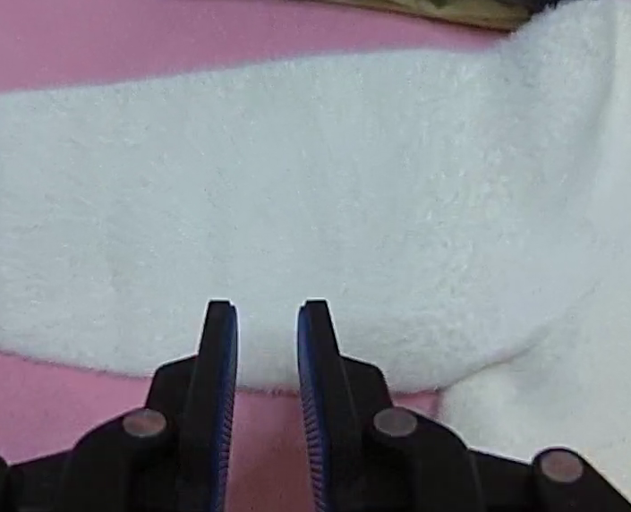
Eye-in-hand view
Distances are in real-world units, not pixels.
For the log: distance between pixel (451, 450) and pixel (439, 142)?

The distance is about 8.3 in.

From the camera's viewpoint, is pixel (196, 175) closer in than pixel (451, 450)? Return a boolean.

false

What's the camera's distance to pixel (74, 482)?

Pixel (74, 482) sits about 2.6 in away.

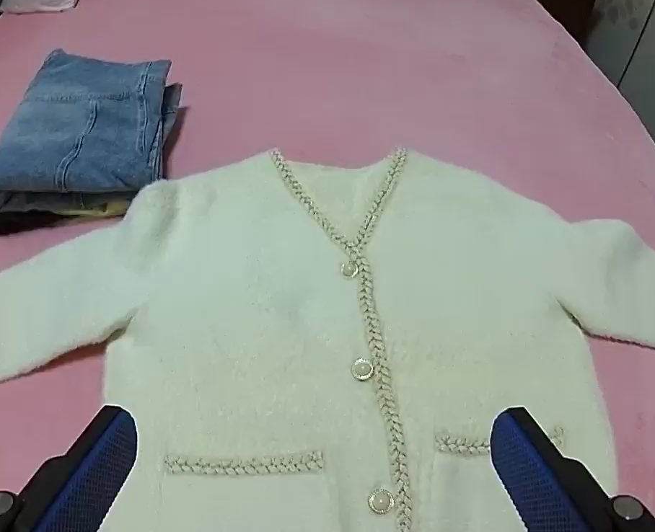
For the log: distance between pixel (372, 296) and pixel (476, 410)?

The distance is about 6.6 in.

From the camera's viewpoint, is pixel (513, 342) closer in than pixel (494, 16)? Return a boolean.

true

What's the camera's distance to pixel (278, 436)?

Pixel (278, 436) sits about 15.4 in away.

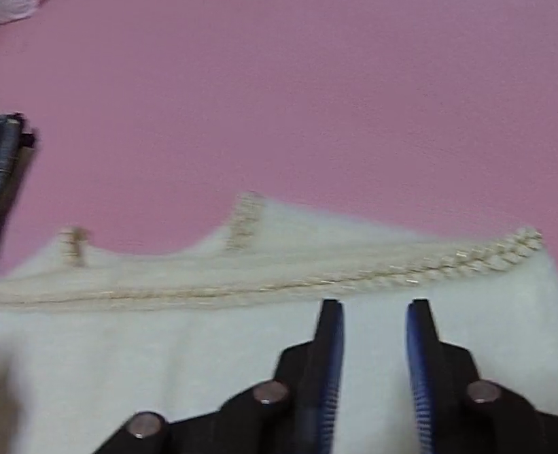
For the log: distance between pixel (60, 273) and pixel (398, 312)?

The distance is about 11.1 in.

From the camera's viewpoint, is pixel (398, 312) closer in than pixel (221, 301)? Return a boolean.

true

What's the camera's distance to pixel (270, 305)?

Pixel (270, 305) sits about 10.1 in away.

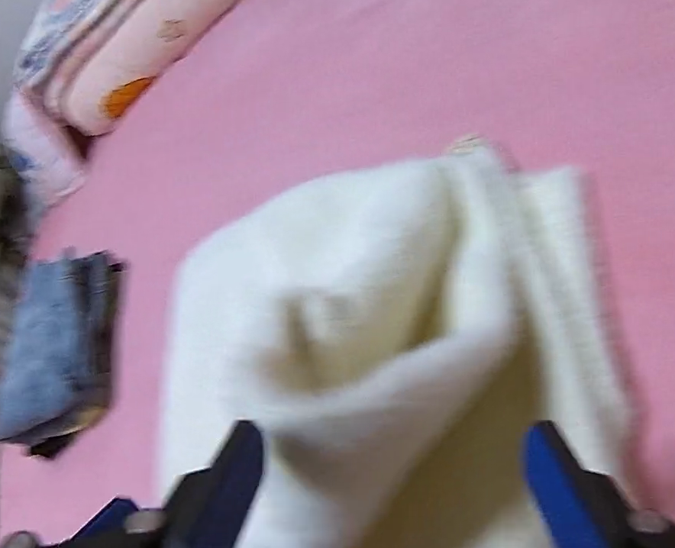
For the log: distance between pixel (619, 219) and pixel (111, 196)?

The distance is about 39.5 in.

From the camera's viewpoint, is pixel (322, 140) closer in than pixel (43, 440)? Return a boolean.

true

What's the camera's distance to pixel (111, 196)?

Pixel (111, 196) sits about 38.0 in away.

